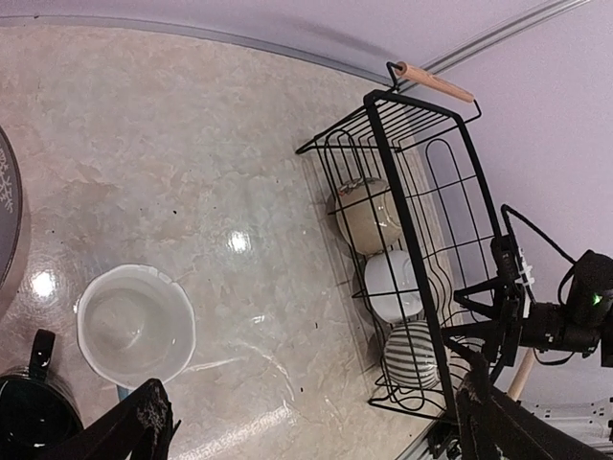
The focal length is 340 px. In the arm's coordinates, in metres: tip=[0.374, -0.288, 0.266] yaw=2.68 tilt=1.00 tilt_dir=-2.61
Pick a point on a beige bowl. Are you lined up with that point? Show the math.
Beige bowl: pixel (362, 224)
Spot straight below the gripper: (164, 363)
Gap right in the picture ≈ 0.256 m
Gap up in the picture ≈ 0.165 m
Picture right, in the arm's axes = (cos(yaw), sin(yaw)) = (cos(2.68), sin(2.68)) = (-0.895, 0.445)
Picture up, in the arm's axes = (-sin(yaw), cos(yaw)) = (-0.445, -0.895)
Move = gap right × picture right + gap up × picture up = 0.256 × (-0.895, 0.445) + 0.165 × (-0.445, -0.895) = (-0.303, -0.034) m
Target = tip + move = (0.374, -0.288) + (-0.303, -0.034) = (0.071, -0.322) m
Length of the move = √((-0.303)² + (-0.034)²) = 0.305 m
Lined up (within 0.02 m)? 0.305 ≥ 0.02, so no
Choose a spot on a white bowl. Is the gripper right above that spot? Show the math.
White bowl: pixel (377, 275)
Spot straight below the gripper: (164, 363)
Gap right in the picture ≈ 0.292 m
Gap up in the picture ≈ 0.103 m
Picture right, in the arm's axes = (cos(yaw), sin(yaw)) = (cos(2.68), sin(2.68)) = (-0.895, 0.445)
Picture up, in the arm's axes = (-sin(yaw), cos(yaw)) = (-0.445, -0.895)
Move = gap right × picture right + gap up × picture up = 0.292 × (-0.895, 0.445) + 0.103 × (-0.445, -0.895) = (-0.307, 0.038) m
Target = tip + move = (0.374, -0.288) + (-0.307, 0.038) = (0.067, -0.250) m
Length of the move = √((-0.307)² + 0.038²) = 0.309 m
Lined up (within 0.02 m)? 0.309 ≥ 0.02, so no
